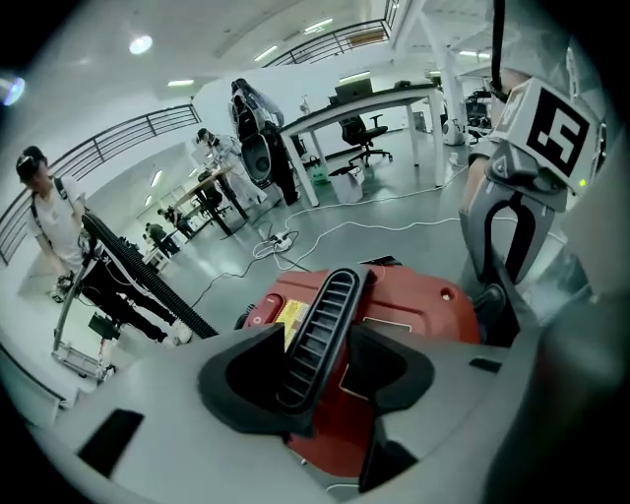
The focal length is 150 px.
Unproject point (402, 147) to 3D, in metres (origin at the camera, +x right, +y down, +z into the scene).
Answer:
(1.595, -1.889, 2.188)

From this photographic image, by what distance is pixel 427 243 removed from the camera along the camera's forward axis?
24.87 inches

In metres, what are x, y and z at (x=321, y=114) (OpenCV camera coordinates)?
(0.043, -0.978, 0.856)

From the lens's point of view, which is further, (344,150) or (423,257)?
(344,150)

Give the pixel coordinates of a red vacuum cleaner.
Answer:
(413, 319)

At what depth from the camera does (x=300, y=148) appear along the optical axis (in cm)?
323.1

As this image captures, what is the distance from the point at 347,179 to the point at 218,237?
2110mm

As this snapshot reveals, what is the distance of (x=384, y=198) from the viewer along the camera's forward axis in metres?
1.098

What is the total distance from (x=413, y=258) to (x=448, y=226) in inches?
12.27

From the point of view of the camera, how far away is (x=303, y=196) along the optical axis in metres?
1.867

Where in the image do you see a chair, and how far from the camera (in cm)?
(365, 133), 177.2 cm

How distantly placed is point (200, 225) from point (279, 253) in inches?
165.96

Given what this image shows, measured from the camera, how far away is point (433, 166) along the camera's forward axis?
1.235 m

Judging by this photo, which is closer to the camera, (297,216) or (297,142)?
(297,216)

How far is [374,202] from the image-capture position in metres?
1.100

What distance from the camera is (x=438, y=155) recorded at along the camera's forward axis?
798mm

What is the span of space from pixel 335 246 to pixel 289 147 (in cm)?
93.3

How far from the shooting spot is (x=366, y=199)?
118.6 cm

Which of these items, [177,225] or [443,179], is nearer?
[443,179]
